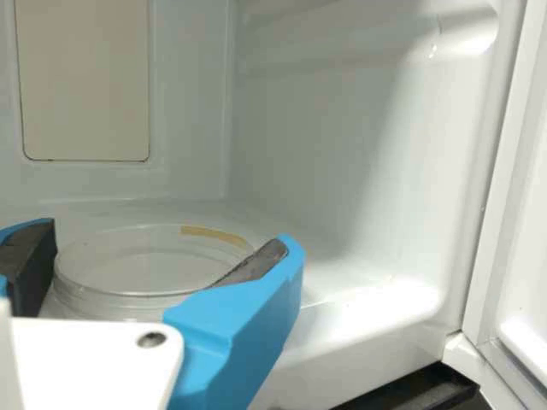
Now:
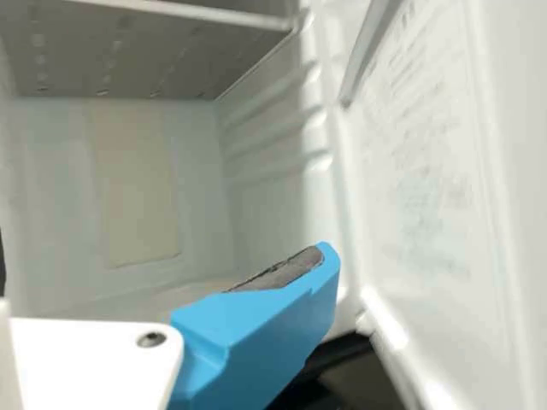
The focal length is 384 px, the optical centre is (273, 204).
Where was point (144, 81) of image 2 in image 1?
out of view
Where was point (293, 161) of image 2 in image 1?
[389, 31]
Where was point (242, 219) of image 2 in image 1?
[253, 123]
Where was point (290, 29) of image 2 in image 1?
out of view
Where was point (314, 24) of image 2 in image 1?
out of view
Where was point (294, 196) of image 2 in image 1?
[370, 102]
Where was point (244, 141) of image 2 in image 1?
out of view
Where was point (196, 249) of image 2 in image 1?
[173, 157]
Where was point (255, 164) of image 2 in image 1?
[300, 30]
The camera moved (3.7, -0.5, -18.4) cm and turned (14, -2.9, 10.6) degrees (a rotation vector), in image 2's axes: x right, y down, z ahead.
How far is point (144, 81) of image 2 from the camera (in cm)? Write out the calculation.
Same point in image 1: out of view, so can't triangulate
Depth by eye ≈ 43.7 cm
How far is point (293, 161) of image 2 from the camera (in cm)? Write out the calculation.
Same point in image 1: (389, 31)
Lens distortion: small
Without the rotation = (389, 31) rotated by (-14, 2.9, -10.6) degrees = (377, 114)
Disparity in x = 377 − 293 = 84 px
Pixels from centre = 377 − 273 = 104 px
Depth = (focal length × move right − pixels from centre × move ahead) / disparity = (384 × 3.7 − 104 × (-18.4)) / 84 = (1420.8 − (-1913.6)) / 84 = 3334.4 / 84 = 39.7 cm
